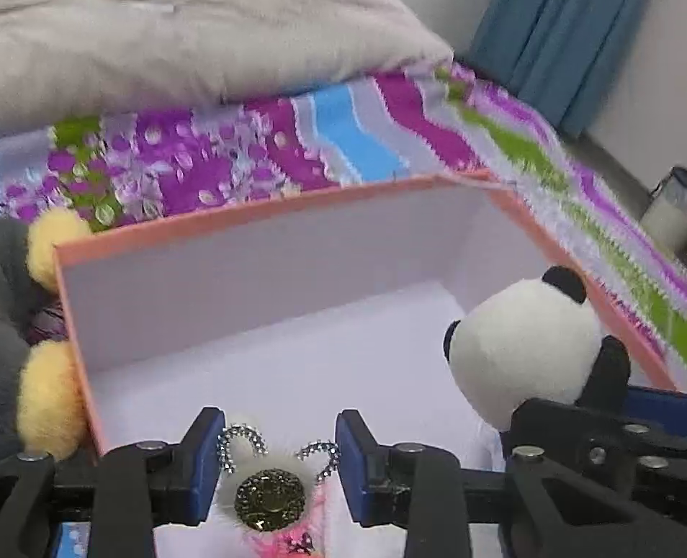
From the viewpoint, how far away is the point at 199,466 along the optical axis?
0.102 metres

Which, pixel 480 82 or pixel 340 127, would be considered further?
pixel 480 82

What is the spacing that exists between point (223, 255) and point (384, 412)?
0.154m

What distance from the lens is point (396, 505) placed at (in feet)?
0.335

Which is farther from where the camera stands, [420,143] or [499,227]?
[420,143]

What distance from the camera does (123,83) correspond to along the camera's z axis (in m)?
0.448

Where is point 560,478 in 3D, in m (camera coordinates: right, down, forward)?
(0.041, 0.036, 0.089)

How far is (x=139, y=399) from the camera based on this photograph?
32.0 centimetres

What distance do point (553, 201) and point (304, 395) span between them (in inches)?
16.38

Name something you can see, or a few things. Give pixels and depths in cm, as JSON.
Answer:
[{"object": "panda", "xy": [521, 349], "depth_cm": 16.7}, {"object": "striped bedsheet", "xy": [355, 133], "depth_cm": 58.1}, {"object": "grey duvet", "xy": [139, 11], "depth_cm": 50.0}, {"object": "orange box", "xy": [254, 217], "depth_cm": 30.4}, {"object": "bin", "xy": [683, 209], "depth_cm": 165.6}]

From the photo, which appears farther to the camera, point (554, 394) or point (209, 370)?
point (209, 370)

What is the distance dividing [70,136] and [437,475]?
1.532 feet

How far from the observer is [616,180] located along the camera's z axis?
1997mm

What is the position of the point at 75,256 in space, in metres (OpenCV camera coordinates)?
(-0.134, -0.012, 0.246)

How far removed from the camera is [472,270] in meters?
0.426

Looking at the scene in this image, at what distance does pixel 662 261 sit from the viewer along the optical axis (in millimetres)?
615

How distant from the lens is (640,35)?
1756mm

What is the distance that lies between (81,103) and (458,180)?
33.5 centimetres
